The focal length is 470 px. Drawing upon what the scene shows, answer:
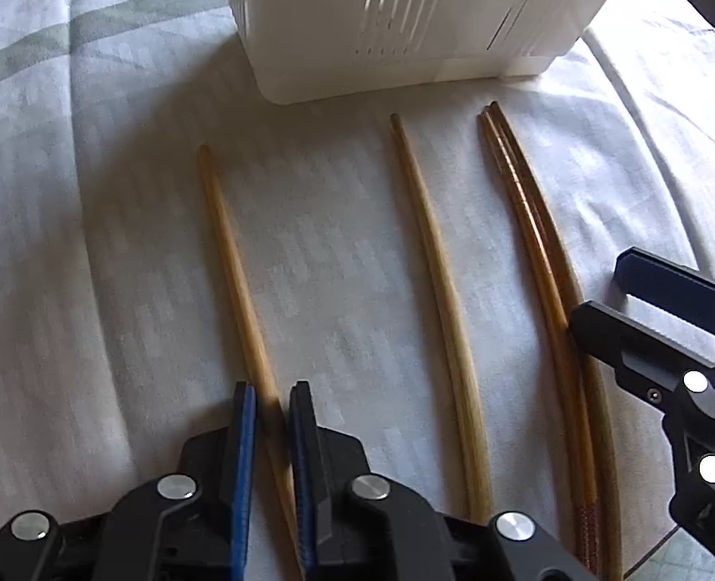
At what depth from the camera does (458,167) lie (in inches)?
6.21

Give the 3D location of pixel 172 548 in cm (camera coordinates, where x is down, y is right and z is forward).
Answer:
(4.3, -2.8, 6.3)

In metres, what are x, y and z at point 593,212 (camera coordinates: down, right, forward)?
(-0.030, 0.095, 0.166)

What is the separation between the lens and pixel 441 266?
0.143 m

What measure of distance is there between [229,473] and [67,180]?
0.113m

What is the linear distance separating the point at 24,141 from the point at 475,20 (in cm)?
16.3

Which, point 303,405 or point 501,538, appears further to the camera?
point 303,405

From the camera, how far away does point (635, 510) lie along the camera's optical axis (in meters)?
0.140

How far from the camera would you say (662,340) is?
0.384 feet

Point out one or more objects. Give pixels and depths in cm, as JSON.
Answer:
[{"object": "pale patterned cloth", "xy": [7, 242], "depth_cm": 12.1}]

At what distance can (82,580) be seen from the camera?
0.182ft

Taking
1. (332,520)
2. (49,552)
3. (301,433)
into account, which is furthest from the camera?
(301,433)

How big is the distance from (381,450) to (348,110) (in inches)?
4.41

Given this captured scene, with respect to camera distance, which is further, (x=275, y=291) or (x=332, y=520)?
(x=275, y=291)

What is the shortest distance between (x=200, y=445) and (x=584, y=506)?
0.129m

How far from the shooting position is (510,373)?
142 mm

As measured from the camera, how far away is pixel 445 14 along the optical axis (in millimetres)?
125

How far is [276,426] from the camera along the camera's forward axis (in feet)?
0.407
